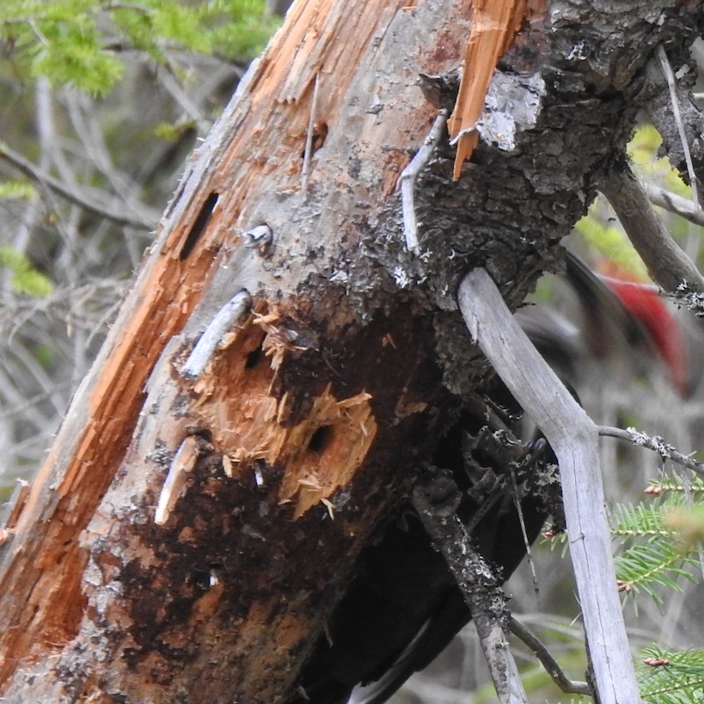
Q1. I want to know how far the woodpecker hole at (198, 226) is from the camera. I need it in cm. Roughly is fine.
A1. It's about 95cm away.

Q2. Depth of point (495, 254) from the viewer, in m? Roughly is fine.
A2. Somewhere near 0.92m.

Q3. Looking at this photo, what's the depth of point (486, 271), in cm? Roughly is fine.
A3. About 91cm from the camera.

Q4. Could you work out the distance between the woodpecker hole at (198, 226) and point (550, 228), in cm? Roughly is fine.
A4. About 22cm apart.

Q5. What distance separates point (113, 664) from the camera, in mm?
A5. I'd estimate 964mm.

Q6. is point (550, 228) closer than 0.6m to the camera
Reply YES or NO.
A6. NO

